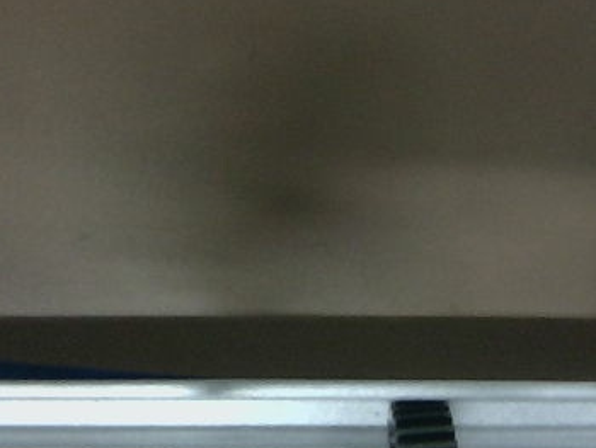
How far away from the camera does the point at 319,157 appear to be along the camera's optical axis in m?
0.169

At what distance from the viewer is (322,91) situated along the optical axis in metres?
0.166

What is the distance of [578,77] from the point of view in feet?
0.538

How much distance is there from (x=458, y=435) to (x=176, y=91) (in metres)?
0.097

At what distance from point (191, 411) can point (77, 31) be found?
0.084 metres

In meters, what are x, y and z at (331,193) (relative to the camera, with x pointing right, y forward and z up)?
(0.007, 0.170, 0.007)

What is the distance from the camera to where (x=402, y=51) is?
164 millimetres

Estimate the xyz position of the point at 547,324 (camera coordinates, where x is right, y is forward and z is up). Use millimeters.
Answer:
(55, 174, -22)

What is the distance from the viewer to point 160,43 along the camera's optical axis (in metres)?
0.165

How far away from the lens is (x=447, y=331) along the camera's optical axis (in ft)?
0.574

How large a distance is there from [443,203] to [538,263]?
0.082ft

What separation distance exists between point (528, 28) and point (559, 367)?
0.246ft

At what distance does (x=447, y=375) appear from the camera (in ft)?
0.581

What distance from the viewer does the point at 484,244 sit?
0.171 meters

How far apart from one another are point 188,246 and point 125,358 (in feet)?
0.095

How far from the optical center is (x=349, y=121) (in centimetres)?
16.7

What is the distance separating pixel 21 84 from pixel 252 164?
0.166ft

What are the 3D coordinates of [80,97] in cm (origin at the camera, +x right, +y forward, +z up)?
(-4.5, 16.7, 2.6)
